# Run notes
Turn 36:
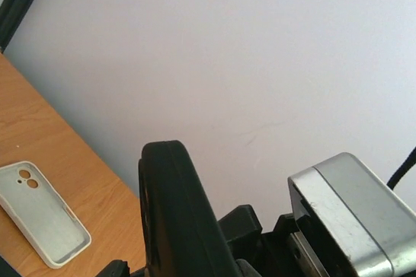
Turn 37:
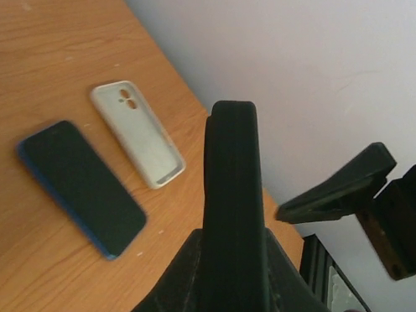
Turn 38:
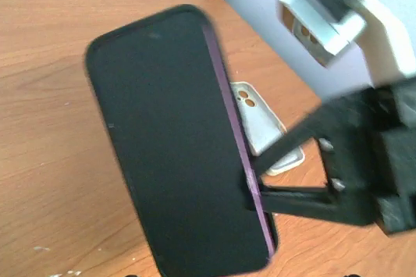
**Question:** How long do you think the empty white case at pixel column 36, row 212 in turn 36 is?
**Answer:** 6.0 inches

